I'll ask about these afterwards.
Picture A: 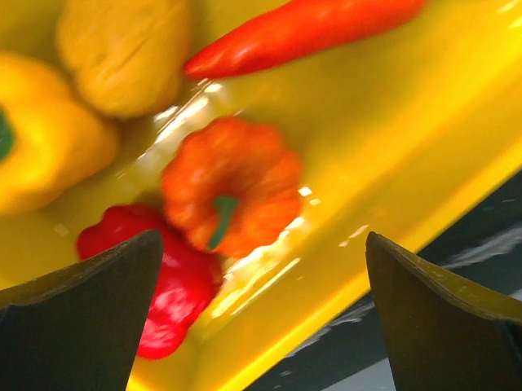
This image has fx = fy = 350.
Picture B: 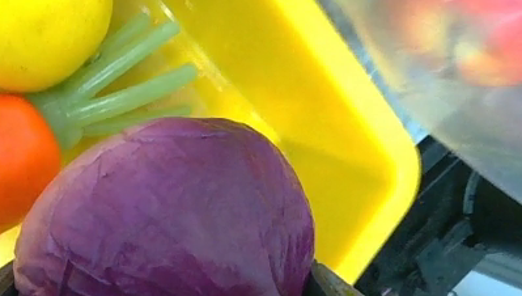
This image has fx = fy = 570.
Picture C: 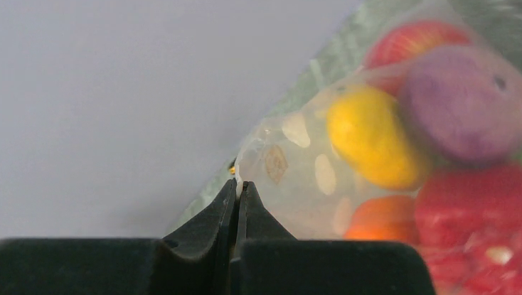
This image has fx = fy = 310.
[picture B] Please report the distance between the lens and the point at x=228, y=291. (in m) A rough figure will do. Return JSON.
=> {"estimate_m": 0.11}
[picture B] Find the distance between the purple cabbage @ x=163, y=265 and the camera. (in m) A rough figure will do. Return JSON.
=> {"estimate_m": 0.10}
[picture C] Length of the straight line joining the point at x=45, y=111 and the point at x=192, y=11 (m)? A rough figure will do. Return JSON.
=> {"estimate_m": 0.20}
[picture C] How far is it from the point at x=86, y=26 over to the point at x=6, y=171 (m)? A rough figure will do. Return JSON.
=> {"estimate_m": 0.24}
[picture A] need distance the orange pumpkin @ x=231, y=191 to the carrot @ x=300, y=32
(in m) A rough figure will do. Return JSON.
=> {"estimate_m": 0.09}
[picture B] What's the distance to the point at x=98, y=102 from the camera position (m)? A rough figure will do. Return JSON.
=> {"estimate_m": 0.17}
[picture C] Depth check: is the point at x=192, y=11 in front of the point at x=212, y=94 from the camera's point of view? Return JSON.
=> {"estimate": true}
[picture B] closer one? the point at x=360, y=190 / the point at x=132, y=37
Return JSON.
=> {"estimate": "point at x=132, y=37"}
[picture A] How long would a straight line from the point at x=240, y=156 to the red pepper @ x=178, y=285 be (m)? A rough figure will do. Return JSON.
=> {"estimate_m": 0.08}
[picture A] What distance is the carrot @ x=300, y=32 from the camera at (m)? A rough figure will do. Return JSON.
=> {"estimate_m": 0.19}
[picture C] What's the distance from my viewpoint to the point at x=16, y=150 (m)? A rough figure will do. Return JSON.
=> {"estimate_m": 0.36}
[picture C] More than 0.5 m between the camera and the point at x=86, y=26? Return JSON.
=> {"estimate": false}
